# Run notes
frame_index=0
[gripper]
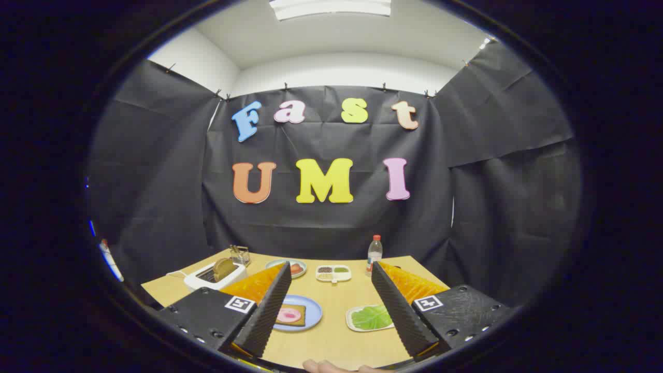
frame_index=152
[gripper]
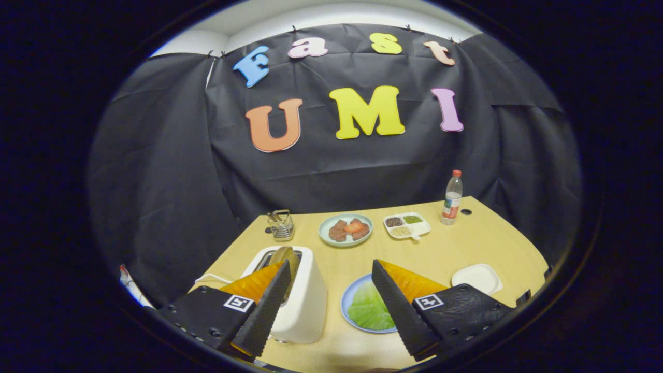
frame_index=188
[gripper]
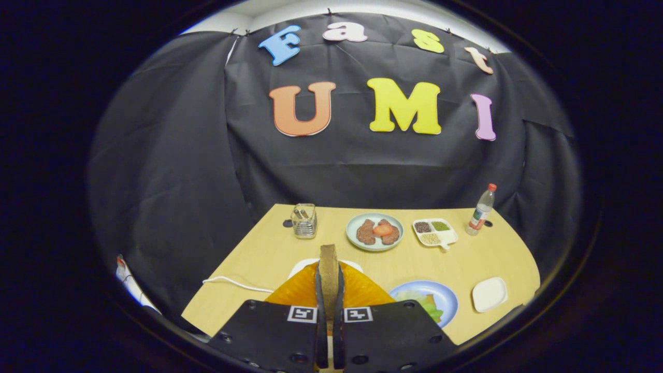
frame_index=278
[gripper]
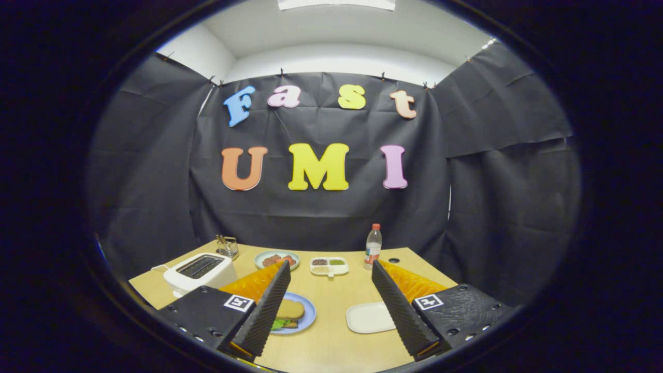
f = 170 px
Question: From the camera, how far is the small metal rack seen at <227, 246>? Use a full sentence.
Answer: In camera coordinates, the small metal rack seen at <227, 246> has a depth of 577 millimetres.

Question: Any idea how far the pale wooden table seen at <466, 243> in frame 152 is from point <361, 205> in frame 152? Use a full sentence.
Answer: A straight line from the pale wooden table seen at <466, 243> in frame 152 to point <361, 205> in frame 152 would be 597 millimetres long.

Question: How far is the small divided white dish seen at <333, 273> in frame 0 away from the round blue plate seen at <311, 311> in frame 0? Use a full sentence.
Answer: Going straight from the small divided white dish seen at <333, 273> in frame 0 to the round blue plate seen at <311, 311> in frame 0 covers 312 millimetres.

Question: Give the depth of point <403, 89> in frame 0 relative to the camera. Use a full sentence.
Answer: The depth at point <403, 89> in frame 0 is 1057 millimetres.

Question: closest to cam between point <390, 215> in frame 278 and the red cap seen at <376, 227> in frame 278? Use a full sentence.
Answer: Weighing point <390, 215> in frame 278 against the red cap seen at <376, 227> in frame 278 for camera distance, the nearer is the red cap seen at <376, 227> in frame 278.

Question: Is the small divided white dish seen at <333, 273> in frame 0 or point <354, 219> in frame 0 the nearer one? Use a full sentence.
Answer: In the comparison between the small divided white dish seen at <333, 273> in frame 0 and point <354, 219> in frame 0, the closer to the camera is the small divided white dish seen at <333, 273> in frame 0.

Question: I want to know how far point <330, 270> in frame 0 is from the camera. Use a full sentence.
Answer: Point <330, 270> in frame 0 is at a depth of 712 millimetres.

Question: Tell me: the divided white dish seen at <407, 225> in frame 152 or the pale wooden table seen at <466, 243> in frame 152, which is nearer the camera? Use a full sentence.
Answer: In the comparison between the divided white dish seen at <407, 225> in frame 152 and the pale wooden table seen at <466, 243> in frame 152, the closer to the camera is the pale wooden table.

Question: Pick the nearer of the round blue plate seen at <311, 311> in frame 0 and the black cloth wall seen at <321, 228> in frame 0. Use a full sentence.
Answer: Between the round blue plate seen at <311, 311> in frame 0 and the black cloth wall seen at <321, 228> in frame 0, the lens is nearest to the round blue plate.

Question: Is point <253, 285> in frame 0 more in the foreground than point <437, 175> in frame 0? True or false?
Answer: true

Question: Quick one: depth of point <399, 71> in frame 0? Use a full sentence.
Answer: Along the camera's viewing axis, point <399, 71> in frame 0 is 1074 millimetres out.

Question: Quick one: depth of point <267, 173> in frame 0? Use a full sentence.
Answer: Along the camera's viewing axis, point <267, 173> in frame 0 is 1041 millimetres out.

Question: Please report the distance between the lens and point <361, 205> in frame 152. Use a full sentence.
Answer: From the lens, point <361, 205> in frame 152 is about 908 millimetres away.

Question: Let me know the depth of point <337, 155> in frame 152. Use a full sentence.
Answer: Point <337, 155> in frame 152 lies at roughly 833 millimetres from the camera.

